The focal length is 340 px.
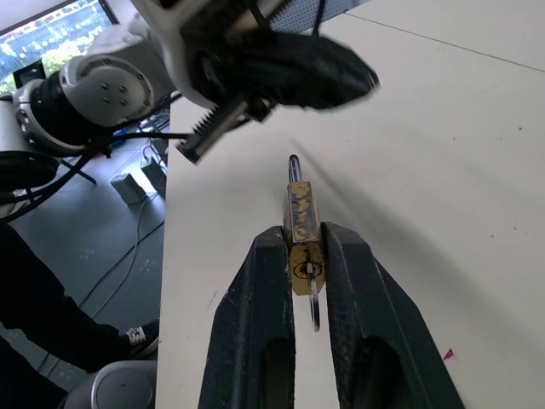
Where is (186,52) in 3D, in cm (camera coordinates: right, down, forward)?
(-3.9, -7.3, 15.9)

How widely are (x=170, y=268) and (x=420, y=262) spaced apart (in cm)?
19.8

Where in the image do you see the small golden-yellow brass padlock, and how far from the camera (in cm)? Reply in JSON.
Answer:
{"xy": [301, 228], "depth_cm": 9.3}

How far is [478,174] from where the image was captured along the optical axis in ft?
0.79

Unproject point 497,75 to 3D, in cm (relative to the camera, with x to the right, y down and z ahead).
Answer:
(21.5, -12.2, 31.3)

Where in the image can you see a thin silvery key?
(315, 308)

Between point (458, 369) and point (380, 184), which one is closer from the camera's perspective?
point (458, 369)

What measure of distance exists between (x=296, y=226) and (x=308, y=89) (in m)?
0.07

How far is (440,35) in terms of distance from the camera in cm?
40.6

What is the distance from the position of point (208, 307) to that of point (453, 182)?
0.657 feet

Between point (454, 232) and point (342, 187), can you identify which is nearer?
point (454, 232)

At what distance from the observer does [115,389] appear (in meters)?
0.35

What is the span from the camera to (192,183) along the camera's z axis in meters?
0.38

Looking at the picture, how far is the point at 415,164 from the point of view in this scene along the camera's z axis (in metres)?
0.27

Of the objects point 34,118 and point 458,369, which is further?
point 34,118

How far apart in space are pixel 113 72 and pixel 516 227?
0.28 m

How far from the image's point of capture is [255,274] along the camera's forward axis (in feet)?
0.23

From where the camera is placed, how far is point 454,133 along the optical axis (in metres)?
0.28

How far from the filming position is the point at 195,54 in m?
0.16
